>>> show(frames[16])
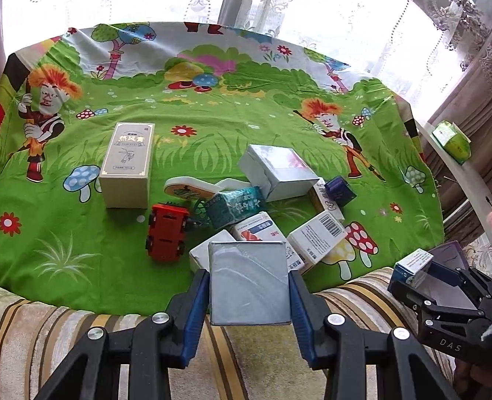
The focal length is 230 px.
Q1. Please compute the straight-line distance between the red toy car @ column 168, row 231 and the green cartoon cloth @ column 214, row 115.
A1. 27.2 cm.

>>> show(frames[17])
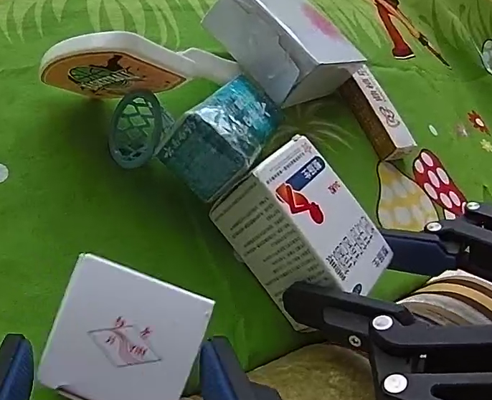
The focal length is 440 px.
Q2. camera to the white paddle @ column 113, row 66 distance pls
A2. 15.5 cm.

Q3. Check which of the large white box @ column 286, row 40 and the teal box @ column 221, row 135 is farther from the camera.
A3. The large white box.

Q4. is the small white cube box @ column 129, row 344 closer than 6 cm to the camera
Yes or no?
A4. No.

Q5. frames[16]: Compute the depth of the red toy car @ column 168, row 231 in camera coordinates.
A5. 19.3 cm.

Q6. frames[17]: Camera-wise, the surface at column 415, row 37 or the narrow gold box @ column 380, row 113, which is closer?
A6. The narrow gold box @ column 380, row 113.

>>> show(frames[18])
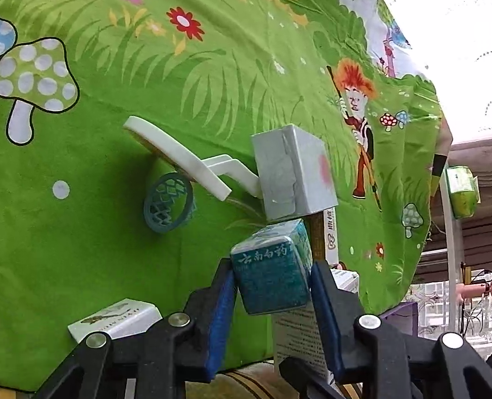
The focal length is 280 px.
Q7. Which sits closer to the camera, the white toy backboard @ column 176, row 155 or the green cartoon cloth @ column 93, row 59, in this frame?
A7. The white toy backboard.

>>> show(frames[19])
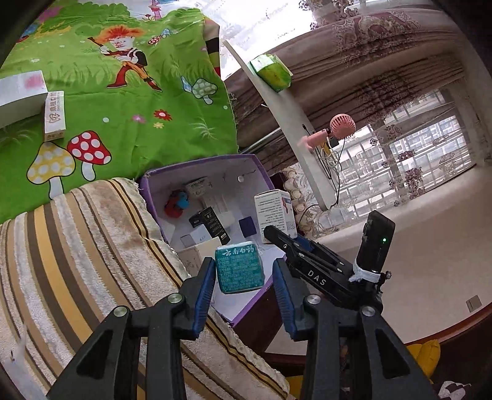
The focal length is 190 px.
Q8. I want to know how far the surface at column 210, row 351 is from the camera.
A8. 11.5 cm.

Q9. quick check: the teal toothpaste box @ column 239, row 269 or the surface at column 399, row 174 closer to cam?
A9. The teal toothpaste box @ column 239, row 269.

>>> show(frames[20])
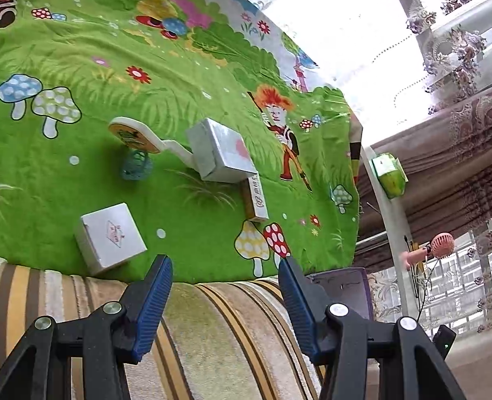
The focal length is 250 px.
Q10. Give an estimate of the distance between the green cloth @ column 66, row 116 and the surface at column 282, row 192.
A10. 35.0 cm.

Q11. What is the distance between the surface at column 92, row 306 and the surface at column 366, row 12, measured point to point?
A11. 85.2 cm.

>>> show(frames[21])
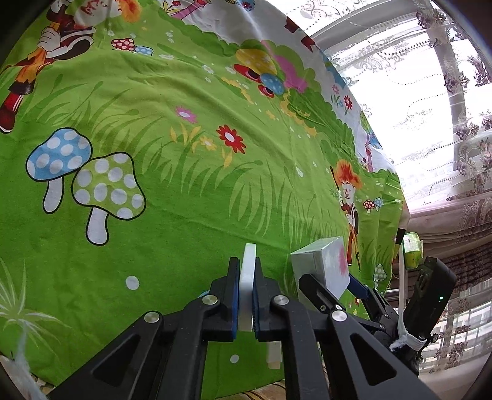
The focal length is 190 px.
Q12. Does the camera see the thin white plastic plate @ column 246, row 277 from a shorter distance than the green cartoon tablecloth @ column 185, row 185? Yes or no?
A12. Yes.

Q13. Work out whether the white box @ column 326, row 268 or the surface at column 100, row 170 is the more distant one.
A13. The white box @ column 326, row 268.

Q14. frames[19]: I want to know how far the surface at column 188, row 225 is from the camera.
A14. 36.8 cm.

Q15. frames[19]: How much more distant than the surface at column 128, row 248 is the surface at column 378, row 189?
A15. 127.1 cm.

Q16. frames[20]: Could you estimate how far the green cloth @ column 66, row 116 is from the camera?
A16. 19.4 cm.

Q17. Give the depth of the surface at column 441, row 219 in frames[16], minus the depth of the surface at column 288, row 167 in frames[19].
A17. -134.4 cm.

